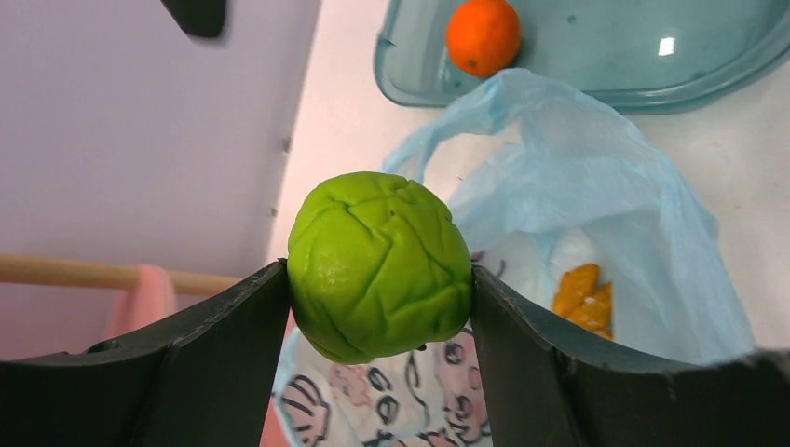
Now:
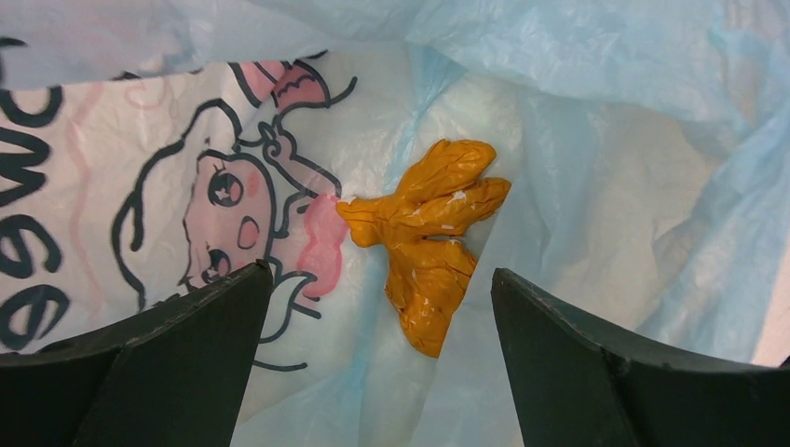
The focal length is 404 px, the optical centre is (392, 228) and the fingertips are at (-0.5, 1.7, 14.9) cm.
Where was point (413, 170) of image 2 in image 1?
[556, 297]
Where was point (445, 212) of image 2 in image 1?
[587, 314]
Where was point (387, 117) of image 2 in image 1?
[529, 274]
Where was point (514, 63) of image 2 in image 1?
[554, 222]
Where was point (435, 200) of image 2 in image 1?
[576, 309]
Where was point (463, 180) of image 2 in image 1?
[586, 290]
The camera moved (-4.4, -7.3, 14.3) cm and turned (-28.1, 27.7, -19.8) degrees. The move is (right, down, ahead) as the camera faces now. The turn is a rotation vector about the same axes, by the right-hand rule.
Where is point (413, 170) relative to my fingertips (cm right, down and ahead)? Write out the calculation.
In image 1: (556, 297)
Lens distortion: small
Without the rotation = (556, 297) rotated by (28.1, -27.7, 19.8) degrees = (357, 112)
Parallax in y = 112 - 170 = -58 px
Pixels from centre = 112 - 228 = -116 px
Depth = (focal length * move down - pixels from centre * move ahead) / parallax = (404 * (-7.3) - (-116) * 14.3) / (-58) = (-2949.2 - (-1658.8)) / (-58) = -1290.4 / (-58) = 22.2 cm
Right of the camera = (x - centre x) * depth / focal length = (413 - 392) * 22.2 / 404 = 1.2 cm
Down from the camera = (y - centre y) * depth / focal length = (170 - 228) * 22.2 / 404 = -3.2 cm
From the fingertips = (right, down, depth) - fingertips = (1.2, -3.2, 22.2) - (-0.5, 1.7, 14.9) = (1.7, -4.9, 7.3) cm
Between the fingers? no
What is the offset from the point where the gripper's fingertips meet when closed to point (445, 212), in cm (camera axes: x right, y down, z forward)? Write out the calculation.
In image 1: (587, 314)
Lens distortion: small
Without the rotation = (587, 314) rotated by (28.1, -27.7, 19.8) degrees = (375, 136)
Parallax in y = 136 - 212 = -76 px
Pixels from centre = 136 - 228 = -92 px
Depth = (focal length * move down - pixels from centre * move ahead) / parallax = (404 * (-7.3) - (-92) * 14.3) / (-76) = (-2949.2 - (-1315.6)) / (-76) = -1633.6 / (-76) = 21.5 cm
Right of the camera = (x - centre x) * depth / focal length = (445 - 392) * 21.5 / 404 = 2.8 cm
Down from the camera = (y - centre y) * depth / focal length = (212 - 228) * 21.5 / 404 = -0.9 cm
From the fingertips = (right, down, depth) - fingertips = (2.8, -0.9, 21.5) - (-0.5, 1.7, 14.9) = (3.3, -2.6, 6.6) cm
Between the fingers? no
